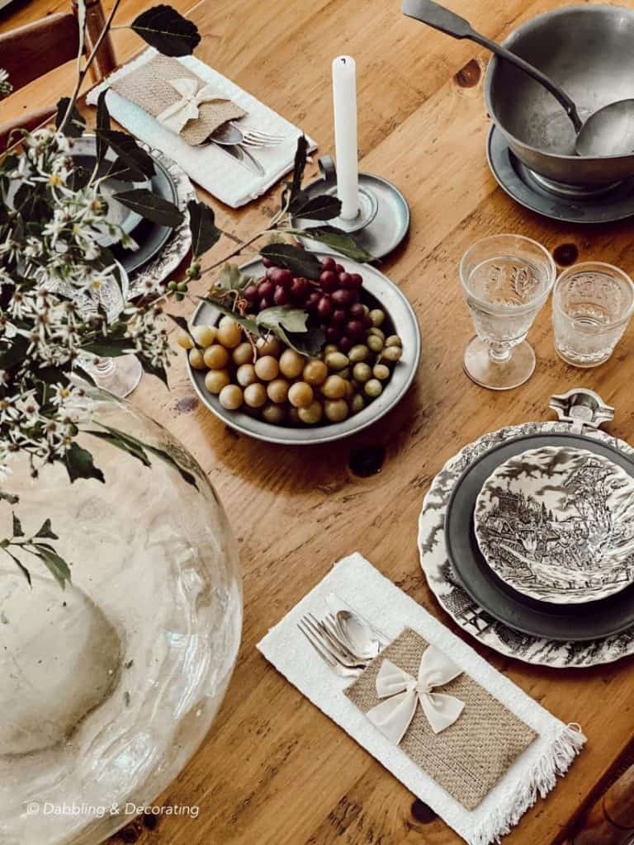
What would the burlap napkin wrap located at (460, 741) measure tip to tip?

0.17 m

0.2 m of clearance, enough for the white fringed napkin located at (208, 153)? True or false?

true

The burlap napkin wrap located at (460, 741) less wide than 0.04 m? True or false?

false

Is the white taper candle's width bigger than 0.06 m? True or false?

false

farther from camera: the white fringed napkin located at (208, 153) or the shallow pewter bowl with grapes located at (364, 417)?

the white fringed napkin

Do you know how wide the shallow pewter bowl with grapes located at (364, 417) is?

0.23 m

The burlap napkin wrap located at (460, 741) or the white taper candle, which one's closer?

the burlap napkin wrap

